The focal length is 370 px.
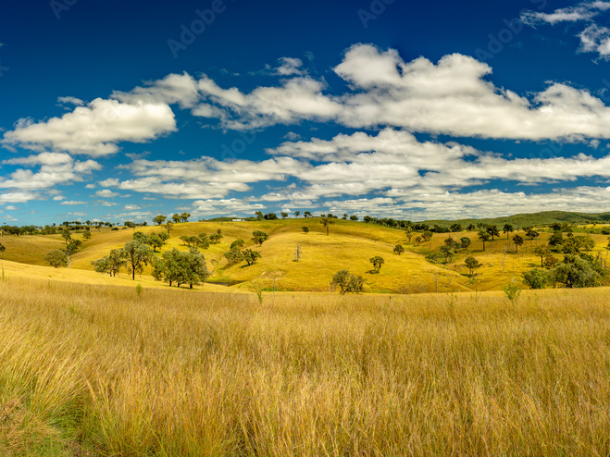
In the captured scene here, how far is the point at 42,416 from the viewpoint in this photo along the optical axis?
3910mm

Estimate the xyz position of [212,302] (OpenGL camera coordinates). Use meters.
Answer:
(-3.60, -2.91, -14.69)

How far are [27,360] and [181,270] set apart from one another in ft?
202

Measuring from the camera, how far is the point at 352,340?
267 inches

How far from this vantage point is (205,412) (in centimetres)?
370

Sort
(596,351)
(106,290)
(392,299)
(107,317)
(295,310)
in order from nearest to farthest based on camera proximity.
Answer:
1. (596,351)
2. (107,317)
3. (295,310)
4. (392,299)
5. (106,290)

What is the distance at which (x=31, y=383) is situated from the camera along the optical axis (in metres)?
4.55

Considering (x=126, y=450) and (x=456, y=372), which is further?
(x=456, y=372)

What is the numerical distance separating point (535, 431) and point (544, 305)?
9584mm

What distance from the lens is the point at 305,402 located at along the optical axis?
12.1 ft

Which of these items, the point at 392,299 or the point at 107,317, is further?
the point at 392,299

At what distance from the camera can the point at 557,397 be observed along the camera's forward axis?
370 centimetres

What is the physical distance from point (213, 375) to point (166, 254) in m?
71.4

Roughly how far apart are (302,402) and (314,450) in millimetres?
516

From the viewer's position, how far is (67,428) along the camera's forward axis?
3872mm

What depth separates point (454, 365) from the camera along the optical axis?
533cm

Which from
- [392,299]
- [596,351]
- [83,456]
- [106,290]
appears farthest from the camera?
[106,290]

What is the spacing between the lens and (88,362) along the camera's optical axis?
5168 millimetres

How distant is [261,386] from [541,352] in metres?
4.27

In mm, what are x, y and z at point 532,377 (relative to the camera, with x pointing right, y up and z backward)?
(2857, -1878, -4560)

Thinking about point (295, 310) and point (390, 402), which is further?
point (295, 310)

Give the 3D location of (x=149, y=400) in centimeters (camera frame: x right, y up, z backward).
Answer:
(-160, -178, -388)

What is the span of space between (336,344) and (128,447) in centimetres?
378
